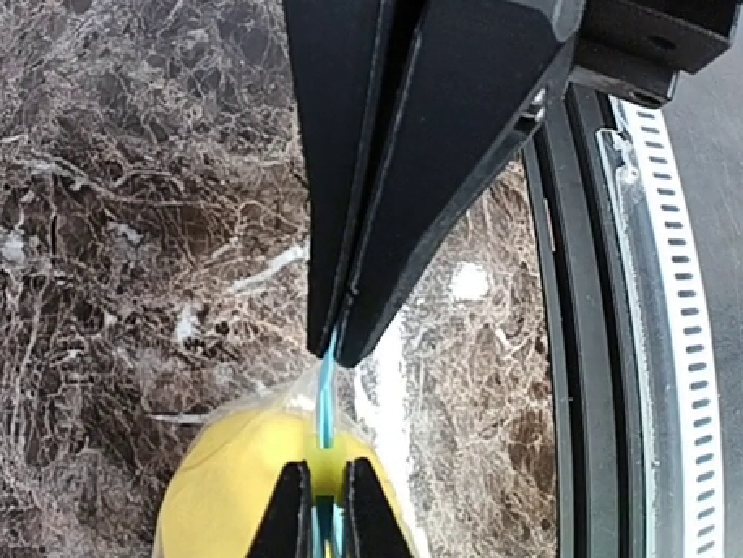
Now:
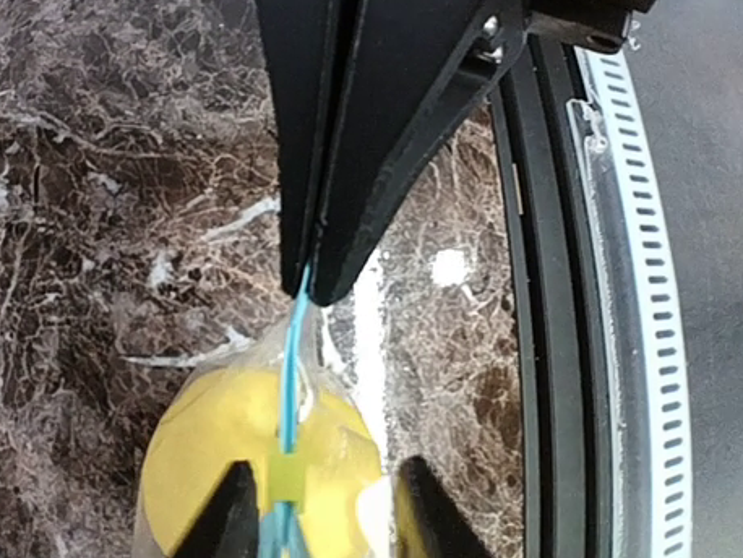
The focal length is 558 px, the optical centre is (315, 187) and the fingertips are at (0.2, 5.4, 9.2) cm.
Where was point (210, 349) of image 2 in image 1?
[238, 404]
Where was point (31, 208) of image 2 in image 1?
[49, 260]
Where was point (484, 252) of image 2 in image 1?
[517, 293]
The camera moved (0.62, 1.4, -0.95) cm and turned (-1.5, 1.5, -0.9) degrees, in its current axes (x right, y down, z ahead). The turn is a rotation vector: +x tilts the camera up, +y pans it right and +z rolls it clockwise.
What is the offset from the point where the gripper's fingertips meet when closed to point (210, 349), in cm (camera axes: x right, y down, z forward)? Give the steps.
Same point in image 1: (238, 404)
Lens distortion: too large to triangulate
Depth by eye ≈ 21.7 cm
Right of the camera ≈ -4.3 cm
Down from the camera ≈ 6.6 cm
Offset = (right, down, depth) − fingertips = (-4.3, 6.6, 21.7) − (0.2, 5.4, 9.2) = (-4.5, 1.2, 12.5) cm
Between the fingers? no
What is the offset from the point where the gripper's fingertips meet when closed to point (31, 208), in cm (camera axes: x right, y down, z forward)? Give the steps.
Same point in image 1: (49, 260)
Lens distortion: too large to triangulate
Depth by eye ≈ 21.9 cm
Right of the camera ≈ -12.2 cm
Down from the camera ≈ 0.9 cm
Offset = (right, down, depth) − fingertips = (-12.2, 0.9, 21.9) − (0.2, 5.4, 9.2) = (-12.4, -4.5, 12.7) cm
Between the fingers? no
